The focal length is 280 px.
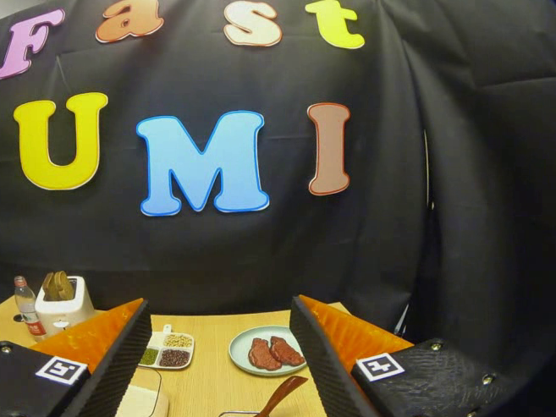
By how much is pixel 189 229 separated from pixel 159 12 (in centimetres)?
83.6

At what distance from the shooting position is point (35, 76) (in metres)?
0.514

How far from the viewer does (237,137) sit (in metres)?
0.734

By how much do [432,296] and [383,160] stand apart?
0.566m

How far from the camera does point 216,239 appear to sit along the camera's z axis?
2.435 ft

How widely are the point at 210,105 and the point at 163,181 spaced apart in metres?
0.280

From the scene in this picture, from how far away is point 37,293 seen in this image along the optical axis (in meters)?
0.607

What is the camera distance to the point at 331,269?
850 millimetres

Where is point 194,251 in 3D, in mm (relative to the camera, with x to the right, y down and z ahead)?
(-229, 140, 730)

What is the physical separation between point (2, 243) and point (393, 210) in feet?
4.291

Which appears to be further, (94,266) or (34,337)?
(94,266)

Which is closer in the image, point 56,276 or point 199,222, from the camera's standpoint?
point 56,276

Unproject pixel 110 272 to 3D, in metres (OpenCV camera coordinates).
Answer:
(-0.474, 0.227, 0.671)

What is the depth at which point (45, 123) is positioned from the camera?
21.84 inches

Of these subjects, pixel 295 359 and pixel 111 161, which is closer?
pixel 295 359

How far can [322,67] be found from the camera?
801 mm

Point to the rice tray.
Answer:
(139, 408)

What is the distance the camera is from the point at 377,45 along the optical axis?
87.0 cm
